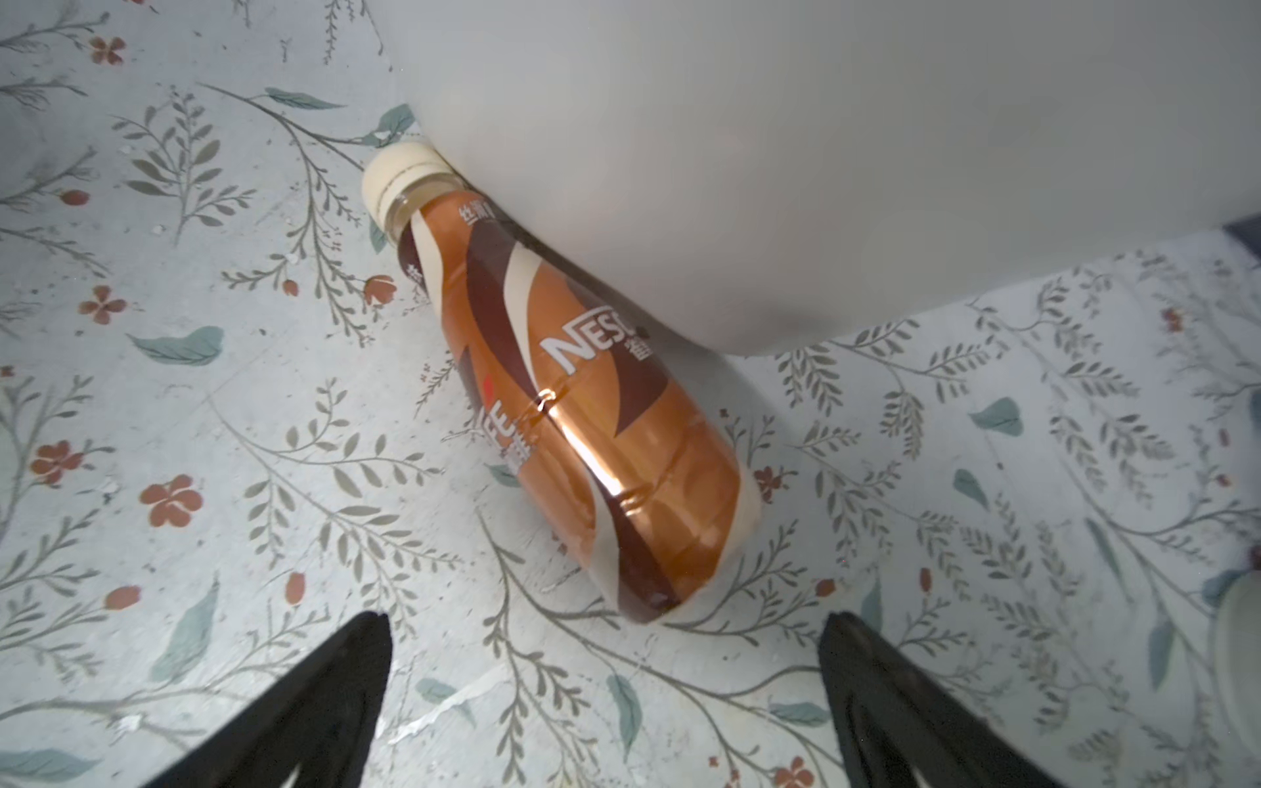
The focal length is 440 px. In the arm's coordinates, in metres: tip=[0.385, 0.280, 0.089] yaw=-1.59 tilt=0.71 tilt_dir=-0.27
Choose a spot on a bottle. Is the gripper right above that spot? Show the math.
Bottle: pixel (637, 480)
Spot straight below the gripper: (563, 572)
Gap right in the picture: about 0.011 m
Gap up in the picture: about 0.031 m
Picture right, in the arm's axes = (cos(yaw), sin(yaw)) = (cos(-1.59), sin(-1.59)) = (-0.019, -1.000)
Picture up, in the arm's axes = (-sin(yaw), cos(yaw)) = (1.000, -0.019)
Move = gap right * picture right + gap up * picture up = 0.011 * (-0.019, -1.000) + 0.031 * (1.000, -0.019) = (0.031, -0.012) m
Goal = tip + move = (0.385, 0.280) + (0.031, -0.012) = (0.416, 0.268) m
Length of the move = sqrt(0.031^2 + (-0.012)^2) = 0.033 m
Lined up (within 0.02 m)? 0.033 >= 0.02, so no
